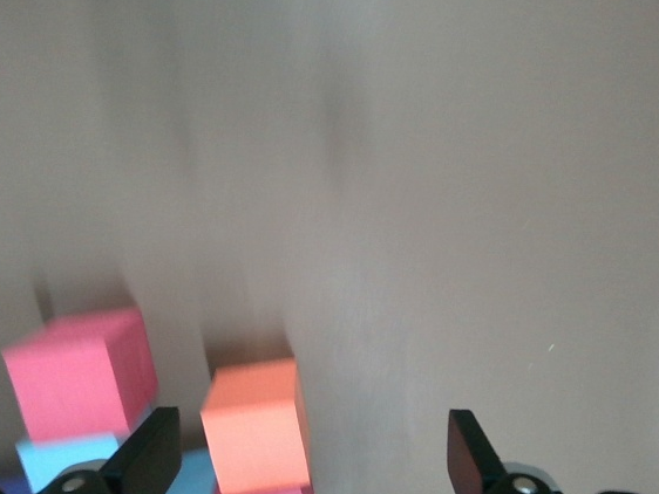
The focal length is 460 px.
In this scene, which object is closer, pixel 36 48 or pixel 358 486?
pixel 36 48

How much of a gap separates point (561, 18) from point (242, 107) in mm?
220

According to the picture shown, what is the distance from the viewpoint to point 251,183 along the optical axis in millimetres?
312

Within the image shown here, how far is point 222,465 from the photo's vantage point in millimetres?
275

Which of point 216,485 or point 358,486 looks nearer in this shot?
point 216,485

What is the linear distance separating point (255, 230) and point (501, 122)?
18.6cm

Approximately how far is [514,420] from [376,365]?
0.409 ft

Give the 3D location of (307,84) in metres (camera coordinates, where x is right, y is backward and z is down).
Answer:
(-0.014, -0.302, -0.106)

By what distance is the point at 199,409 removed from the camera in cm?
34.1

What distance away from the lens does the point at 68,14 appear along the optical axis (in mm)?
288

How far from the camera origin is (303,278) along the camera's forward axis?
0.325 meters

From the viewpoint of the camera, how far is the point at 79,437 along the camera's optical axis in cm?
27.8

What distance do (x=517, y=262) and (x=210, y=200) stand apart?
22.5 centimetres

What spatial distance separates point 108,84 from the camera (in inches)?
11.66

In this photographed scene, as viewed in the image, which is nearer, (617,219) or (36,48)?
(36,48)

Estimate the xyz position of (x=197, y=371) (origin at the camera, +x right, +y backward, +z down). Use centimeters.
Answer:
(-9.8, -33.5, 9.3)

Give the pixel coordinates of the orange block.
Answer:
(256, 429)

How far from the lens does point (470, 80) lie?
30.6cm
